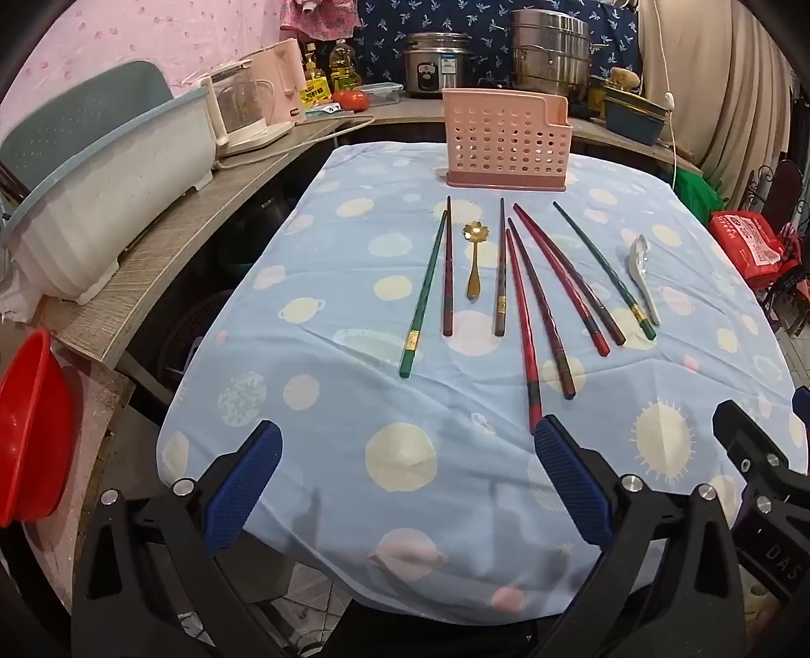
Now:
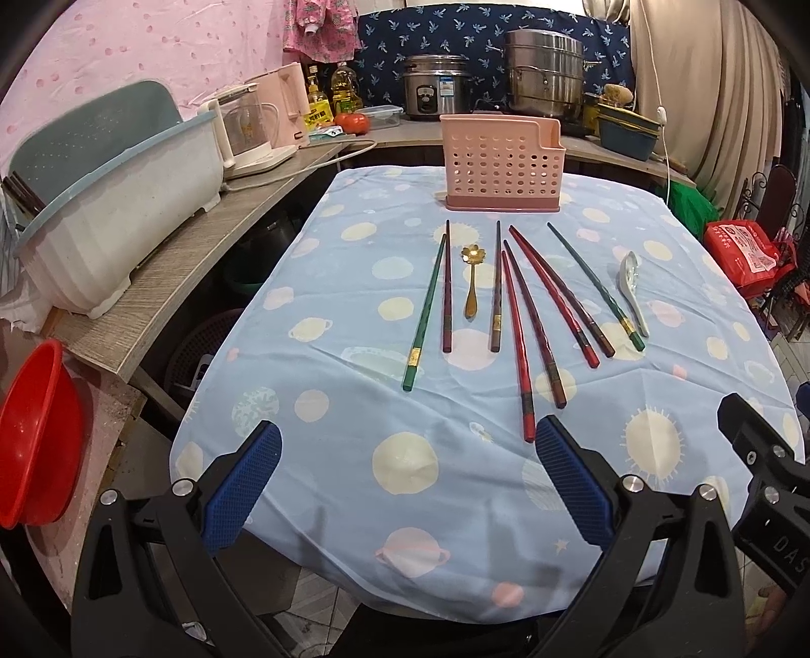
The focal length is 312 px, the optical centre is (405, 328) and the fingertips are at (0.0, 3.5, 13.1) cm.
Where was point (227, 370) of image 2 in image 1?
[215, 354]
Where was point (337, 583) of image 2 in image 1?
[331, 579]
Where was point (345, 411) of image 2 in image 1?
[336, 399]
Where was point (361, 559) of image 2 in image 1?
[353, 561]
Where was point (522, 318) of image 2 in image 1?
[528, 300]
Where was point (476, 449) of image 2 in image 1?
[478, 443]
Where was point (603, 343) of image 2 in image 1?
[613, 330]
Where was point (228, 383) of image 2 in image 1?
[215, 368]
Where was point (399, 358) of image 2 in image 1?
[396, 341]
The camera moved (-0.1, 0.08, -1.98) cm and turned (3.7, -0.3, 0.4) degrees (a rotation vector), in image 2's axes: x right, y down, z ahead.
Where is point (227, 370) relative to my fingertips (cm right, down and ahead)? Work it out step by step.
Same point in image 1: (215, 354)
Lens distortion: too large to triangulate
Depth by eye ≈ 27.9 cm
Right of the camera ≈ -18.2 cm
Down from the camera ≈ 4.3 cm
Offset = (right, down, depth) - fingertips = (-18.2, 4.3, 27.9) - (0.0, 3.5, 13.1) = (-18.2, 0.8, 14.8) cm
Between the fingers? no
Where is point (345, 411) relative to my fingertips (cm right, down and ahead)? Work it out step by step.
Same point in image 1: (336, 399)
Lens distortion: too large to triangulate
Depth by eye ≈ 23.4 cm
Right of the camera ≈ -4.7 cm
Down from the camera ≈ 6.5 cm
Offset = (right, down, depth) - fingertips = (-4.7, 6.5, 23.4) - (0.0, 3.5, 13.1) = (-4.7, 3.0, 10.3) cm
Between the fingers? no
